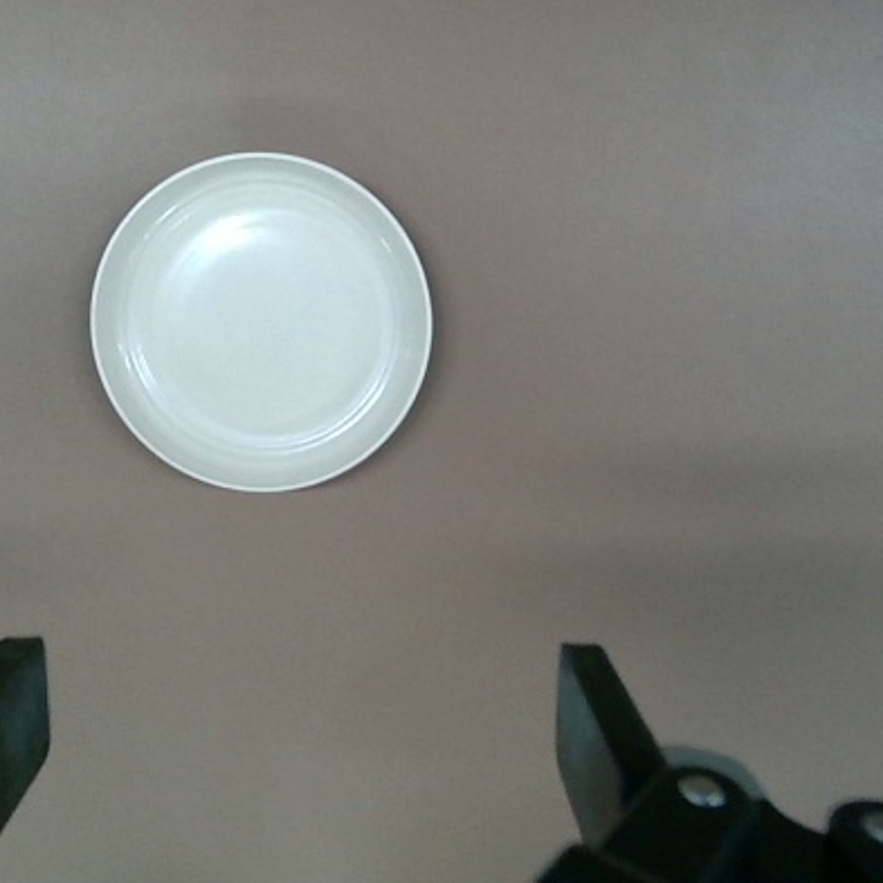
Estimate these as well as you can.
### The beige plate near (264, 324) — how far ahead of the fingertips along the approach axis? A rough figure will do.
About 37 cm along the axis.

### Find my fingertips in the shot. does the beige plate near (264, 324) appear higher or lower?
In the shot, the beige plate near (264, 324) appears higher than the fingertips.

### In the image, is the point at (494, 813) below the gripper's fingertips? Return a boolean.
True.

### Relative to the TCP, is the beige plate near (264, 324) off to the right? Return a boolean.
False

